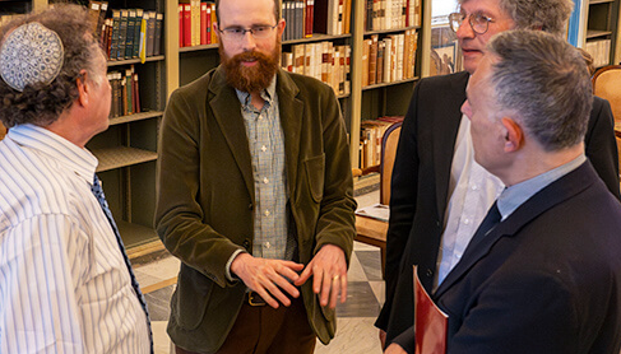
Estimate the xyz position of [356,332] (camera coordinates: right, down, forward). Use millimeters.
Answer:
(237, 808, 4413)

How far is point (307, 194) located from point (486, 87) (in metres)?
1.05

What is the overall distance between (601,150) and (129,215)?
3966 mm

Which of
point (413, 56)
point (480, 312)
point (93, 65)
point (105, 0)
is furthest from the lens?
point (413, 56)

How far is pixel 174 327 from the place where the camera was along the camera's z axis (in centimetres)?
245

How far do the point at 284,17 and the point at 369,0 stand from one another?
2.92 ft

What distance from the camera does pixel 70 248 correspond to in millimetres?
1494

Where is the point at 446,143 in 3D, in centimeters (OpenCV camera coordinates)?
(34, -8, 214)

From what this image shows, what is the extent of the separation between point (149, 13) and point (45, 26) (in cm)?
338

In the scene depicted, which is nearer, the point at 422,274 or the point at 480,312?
the point at 480,312

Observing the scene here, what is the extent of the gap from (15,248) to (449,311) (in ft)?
2.46

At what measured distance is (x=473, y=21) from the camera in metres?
2.10

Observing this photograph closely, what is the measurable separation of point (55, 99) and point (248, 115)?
856 mm

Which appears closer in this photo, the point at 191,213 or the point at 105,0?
the point at 191,213

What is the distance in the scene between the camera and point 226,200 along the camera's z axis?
233cm

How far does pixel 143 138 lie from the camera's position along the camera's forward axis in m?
5.33

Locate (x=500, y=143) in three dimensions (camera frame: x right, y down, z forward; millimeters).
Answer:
(316, -56, 1428)

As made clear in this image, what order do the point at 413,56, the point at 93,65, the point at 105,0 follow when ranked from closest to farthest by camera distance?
1. the point at 93,65
2. the point at 105,0
3. the point at 413,56

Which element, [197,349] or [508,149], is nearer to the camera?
[508,149]

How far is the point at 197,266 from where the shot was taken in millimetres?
2241

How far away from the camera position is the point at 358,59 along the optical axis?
6.43m

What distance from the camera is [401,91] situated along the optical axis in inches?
287

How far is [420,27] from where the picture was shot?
7.07m
